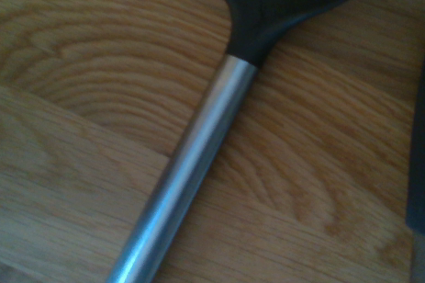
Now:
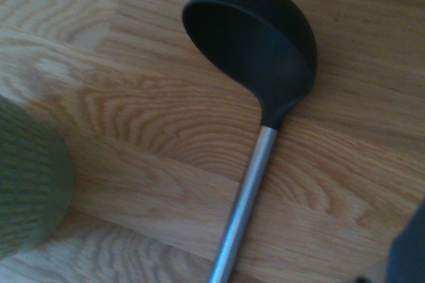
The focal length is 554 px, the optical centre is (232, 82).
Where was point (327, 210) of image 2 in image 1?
[327, 228]
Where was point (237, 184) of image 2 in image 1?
[163, 160]
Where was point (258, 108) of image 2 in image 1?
[225, 22]
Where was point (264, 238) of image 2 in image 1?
[203, 268]
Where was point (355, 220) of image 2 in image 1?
[378, 250]
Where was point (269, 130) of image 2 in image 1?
[242, 66]
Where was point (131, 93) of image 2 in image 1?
out of view
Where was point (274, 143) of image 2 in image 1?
[248, 91]
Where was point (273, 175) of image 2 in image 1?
[234, 151]
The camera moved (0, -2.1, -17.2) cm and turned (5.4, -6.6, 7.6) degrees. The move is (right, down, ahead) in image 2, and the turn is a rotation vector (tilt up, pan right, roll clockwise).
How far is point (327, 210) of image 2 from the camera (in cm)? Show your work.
Same point in image 1: (327, 228)
Lens distortion: small
Corrected for the turn = (327, 228) rotated by (-5.4, 6.6, -7.6) degrees = (421, 271)
Disparity in x = 421 - 327 = 94 px
Pixels from centre = 421 - 232 = 189 px
Depth = (focal length * move right - pixels from centre * move ahead) / disparity = (554 * 0 - 189 * (-17.2)) / 94 = (0 - (-3250.8)) / 94 = 3250.8 / 94 = 34.6 cm
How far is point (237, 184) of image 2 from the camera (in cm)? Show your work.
Same point in image 1: (163, 160)
Lens distortion: small
Corrected for the turn = (163, 160) rotated by (-5.4, 6.6, -7.6) degrees = (241, 218)
Disparity in y = 218 - 184 = 34 px
Pixels from centre = 218 - 82 = 136 px
Depth = (focal length * move down - pixels from centre * move ahead) / disparity = (554 * (-2.1) - 136 * (-17.2)) / 34 = (-1163.4 - (-2339.2)) / 34 = 1175.8 / 34 = 34.6 cm
